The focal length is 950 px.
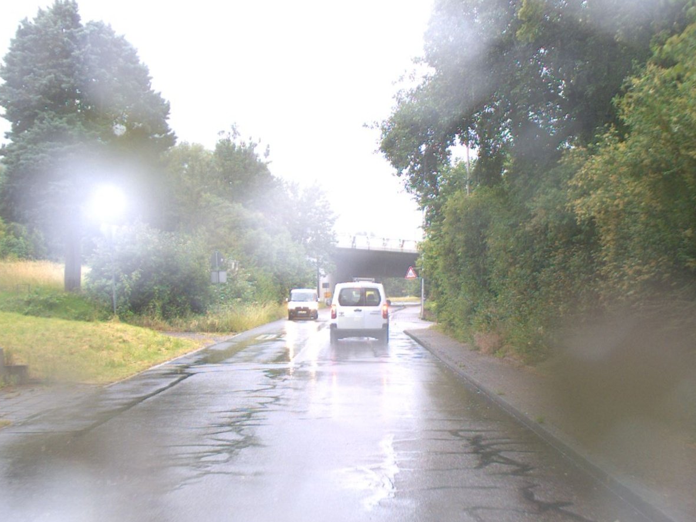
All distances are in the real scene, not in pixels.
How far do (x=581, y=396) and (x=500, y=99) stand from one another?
9712 millimetres

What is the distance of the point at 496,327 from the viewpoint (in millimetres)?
21179

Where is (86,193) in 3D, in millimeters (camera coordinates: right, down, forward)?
(-10411, -2560, 38287)

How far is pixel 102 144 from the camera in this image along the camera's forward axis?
3939cm

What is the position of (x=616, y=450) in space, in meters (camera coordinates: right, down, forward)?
(2.45, 1.64, 8.51)

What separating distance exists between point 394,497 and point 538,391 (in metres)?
6.57

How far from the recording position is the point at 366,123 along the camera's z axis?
22.8 m

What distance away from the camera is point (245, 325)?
40.3 meters

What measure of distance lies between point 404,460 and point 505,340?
12.7 metres

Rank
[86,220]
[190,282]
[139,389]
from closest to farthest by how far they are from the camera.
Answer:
[139,389] → [190,282] → [86,220]

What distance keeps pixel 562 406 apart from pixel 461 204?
14.7 metres

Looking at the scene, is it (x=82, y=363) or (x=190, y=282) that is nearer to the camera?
(x=82, y=363)

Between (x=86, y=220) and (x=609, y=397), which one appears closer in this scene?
(x=609, y=397)

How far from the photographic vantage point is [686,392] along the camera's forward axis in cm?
996

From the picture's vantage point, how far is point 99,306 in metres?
36.4

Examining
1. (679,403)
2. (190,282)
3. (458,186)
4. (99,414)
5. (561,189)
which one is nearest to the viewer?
(679,403)

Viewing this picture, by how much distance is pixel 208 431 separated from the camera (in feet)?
35.9

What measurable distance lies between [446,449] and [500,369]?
324 inches

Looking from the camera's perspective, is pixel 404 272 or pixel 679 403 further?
pixel 404 272

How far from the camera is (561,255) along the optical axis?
16.5 metres

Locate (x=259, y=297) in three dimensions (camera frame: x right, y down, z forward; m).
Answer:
(-4.90, 1.98, 53.17)

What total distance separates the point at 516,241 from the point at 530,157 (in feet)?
9.63

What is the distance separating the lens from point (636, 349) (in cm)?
1302
